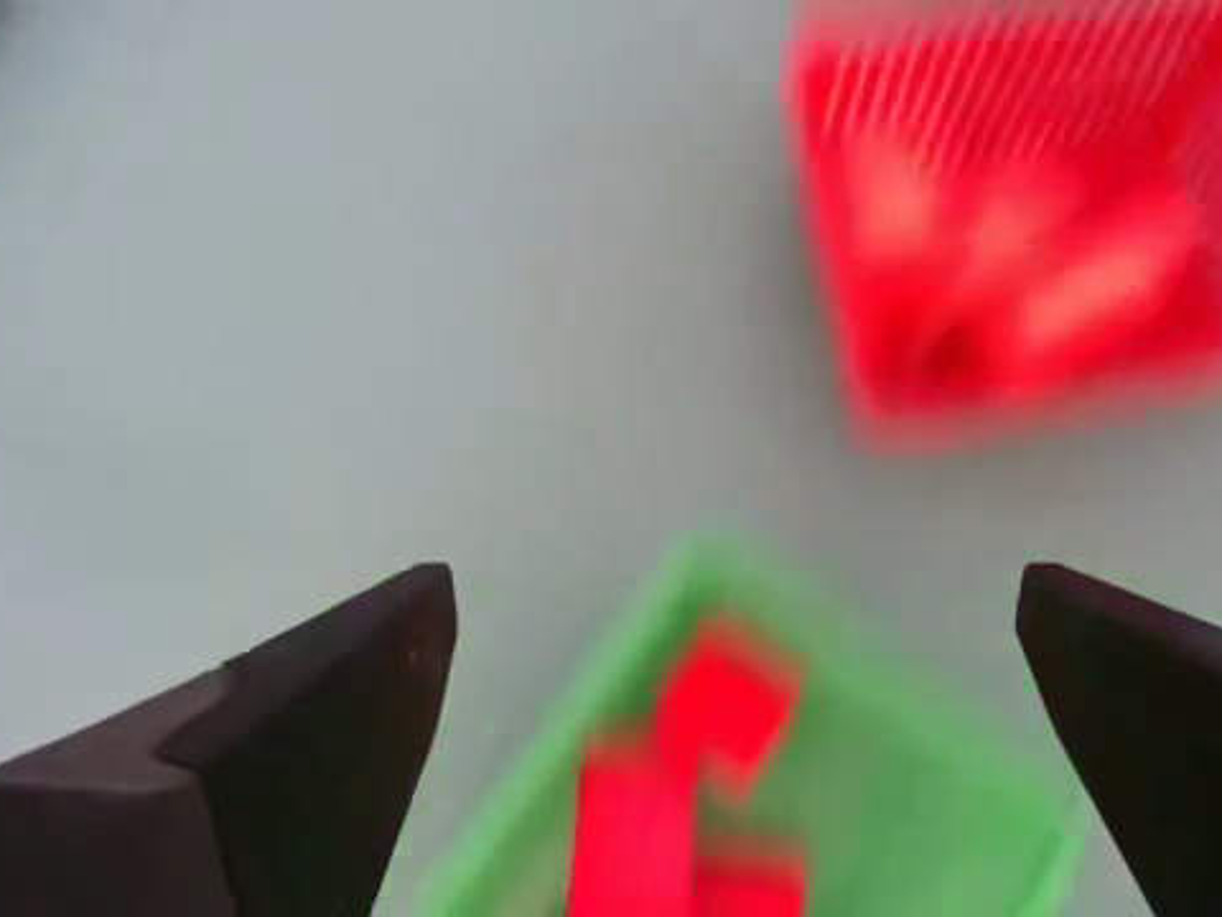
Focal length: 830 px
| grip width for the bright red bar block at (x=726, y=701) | 0.032 meters |
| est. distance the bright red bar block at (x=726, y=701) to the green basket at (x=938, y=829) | 0.079 meters |
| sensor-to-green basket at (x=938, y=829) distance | 0.230 meters |
